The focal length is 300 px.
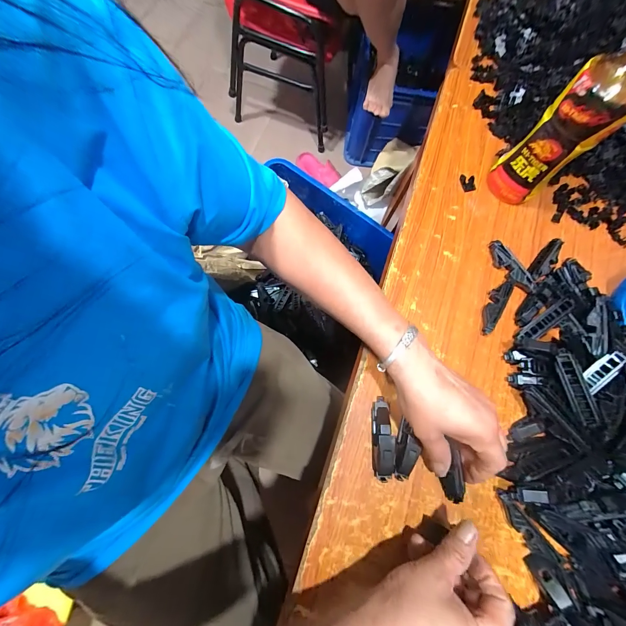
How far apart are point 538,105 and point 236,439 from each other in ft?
2.11

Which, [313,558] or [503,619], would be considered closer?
[503,619]

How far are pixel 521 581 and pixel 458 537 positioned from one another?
0.391 feet

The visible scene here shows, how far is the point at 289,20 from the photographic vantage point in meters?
0.82

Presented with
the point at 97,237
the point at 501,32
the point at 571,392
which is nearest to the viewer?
the point at 97,237

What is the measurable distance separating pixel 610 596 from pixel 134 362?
1.641ft

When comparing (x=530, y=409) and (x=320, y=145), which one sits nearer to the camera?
(x=530, y=409)

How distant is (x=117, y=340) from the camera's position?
0.711 ft

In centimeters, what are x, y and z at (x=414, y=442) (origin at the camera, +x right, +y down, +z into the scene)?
(10.5, 13.3, 30.5)

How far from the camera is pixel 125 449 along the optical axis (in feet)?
0.80

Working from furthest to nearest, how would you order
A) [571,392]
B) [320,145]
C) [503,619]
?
[320,145]
[571,392]
[503,619]

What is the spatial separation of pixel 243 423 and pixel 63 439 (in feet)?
0.72

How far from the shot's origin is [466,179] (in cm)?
41.9

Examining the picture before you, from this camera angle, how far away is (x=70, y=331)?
19.2 centimetres

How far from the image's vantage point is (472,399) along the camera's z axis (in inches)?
10.58

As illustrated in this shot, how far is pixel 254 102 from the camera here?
1213mm

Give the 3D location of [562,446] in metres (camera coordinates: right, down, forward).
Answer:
(0.269, 0.145, 0.321)

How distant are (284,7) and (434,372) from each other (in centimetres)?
102.7

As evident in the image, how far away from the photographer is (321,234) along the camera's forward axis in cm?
30.2

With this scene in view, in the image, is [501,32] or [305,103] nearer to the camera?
[501,32]

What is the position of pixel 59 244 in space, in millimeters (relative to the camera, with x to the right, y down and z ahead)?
(-138, -38, 162)

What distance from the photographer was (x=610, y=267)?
1.340 ft

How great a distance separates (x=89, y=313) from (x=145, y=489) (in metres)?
0.20
